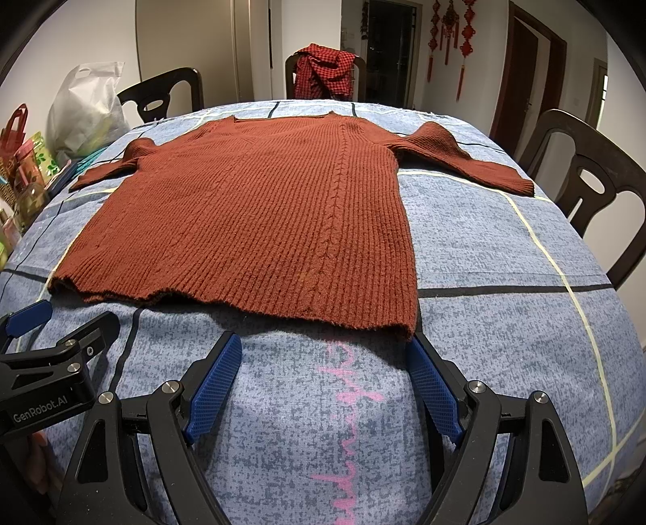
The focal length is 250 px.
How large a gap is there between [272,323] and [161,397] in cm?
6.9

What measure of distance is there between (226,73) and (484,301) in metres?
1.246

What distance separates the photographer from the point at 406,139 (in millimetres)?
258

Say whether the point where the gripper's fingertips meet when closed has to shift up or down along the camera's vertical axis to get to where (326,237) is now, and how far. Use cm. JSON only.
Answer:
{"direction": "up", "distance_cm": 5.8}

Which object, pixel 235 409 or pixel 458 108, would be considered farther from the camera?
pixel 458 108

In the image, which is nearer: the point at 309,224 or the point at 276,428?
the point at 276,428

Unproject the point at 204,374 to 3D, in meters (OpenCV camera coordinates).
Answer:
(-0.043, 0.037, 0.078)

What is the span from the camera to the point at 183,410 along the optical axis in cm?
6.2

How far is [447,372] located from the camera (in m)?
0.079

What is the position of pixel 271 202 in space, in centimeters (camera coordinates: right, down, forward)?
(-3.8, -5.3, 18.5)

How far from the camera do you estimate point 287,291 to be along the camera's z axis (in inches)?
5.08

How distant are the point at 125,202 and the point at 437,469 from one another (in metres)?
0.337

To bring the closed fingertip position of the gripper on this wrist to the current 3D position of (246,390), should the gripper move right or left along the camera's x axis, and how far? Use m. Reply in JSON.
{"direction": "left", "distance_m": 0.035}

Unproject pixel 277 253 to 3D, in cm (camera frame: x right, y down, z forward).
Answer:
(-2.6, -1.1, 14.7)

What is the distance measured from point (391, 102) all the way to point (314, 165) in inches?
146.99

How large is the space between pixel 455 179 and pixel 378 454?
271 mm

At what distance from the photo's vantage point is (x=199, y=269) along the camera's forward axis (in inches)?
5.37

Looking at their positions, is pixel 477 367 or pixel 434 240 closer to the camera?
pixel 477 367

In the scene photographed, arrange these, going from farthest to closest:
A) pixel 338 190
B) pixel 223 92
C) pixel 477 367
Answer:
pixel 223 92 > pixel 338 190 > pixel 477 367

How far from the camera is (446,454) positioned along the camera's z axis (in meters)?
0.076

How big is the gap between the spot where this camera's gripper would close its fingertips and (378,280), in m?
0.044

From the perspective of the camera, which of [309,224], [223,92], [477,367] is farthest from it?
[223,92]

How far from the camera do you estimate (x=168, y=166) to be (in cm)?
25.4

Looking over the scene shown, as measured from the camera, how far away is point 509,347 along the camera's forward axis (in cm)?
11.0

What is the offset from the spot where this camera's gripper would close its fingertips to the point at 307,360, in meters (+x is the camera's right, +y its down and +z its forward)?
(-0.008, 0.005, -0.019)

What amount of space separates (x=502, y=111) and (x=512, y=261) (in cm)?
242.4

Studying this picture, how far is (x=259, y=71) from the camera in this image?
0.897 metres
